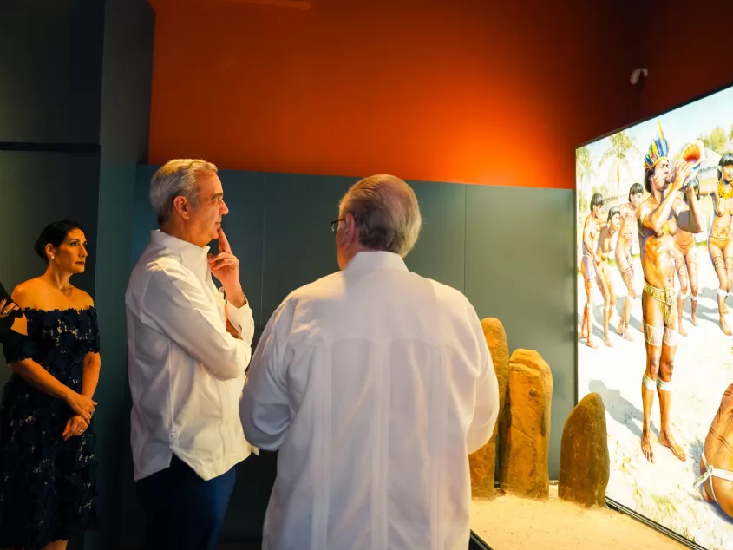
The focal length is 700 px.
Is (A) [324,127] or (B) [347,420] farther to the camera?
(A) [324,127]

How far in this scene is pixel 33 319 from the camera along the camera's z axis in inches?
105

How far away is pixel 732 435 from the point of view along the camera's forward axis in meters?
2.74

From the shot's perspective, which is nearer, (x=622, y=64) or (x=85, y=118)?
(x=85, y=118)

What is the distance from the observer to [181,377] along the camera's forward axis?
1.96 meters

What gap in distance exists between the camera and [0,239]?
10.1 feet

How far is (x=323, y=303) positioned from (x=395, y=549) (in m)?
0.57

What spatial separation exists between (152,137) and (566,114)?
2.62 m

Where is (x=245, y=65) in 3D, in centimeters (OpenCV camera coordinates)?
(-74, -127, 417)

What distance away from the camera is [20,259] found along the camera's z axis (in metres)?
3.08

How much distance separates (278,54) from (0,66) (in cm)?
165

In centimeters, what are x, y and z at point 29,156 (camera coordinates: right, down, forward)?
(-154, -54, 309)

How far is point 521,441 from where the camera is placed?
12.2ft

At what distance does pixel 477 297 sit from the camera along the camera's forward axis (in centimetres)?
402

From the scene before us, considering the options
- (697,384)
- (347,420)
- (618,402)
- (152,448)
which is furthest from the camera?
(618,402)

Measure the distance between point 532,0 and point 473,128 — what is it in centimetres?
93

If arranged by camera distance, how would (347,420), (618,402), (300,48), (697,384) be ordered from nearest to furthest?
(347,420)
(697,384)
(618,402)
(300,48)

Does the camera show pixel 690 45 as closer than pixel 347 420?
No

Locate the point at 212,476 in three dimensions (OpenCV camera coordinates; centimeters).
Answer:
(-42, 56, 193)

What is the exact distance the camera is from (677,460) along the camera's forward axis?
10.0 feet

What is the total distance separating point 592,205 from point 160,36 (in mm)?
2661

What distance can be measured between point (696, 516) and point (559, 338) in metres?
1.31

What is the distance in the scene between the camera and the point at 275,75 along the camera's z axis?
13.8ft
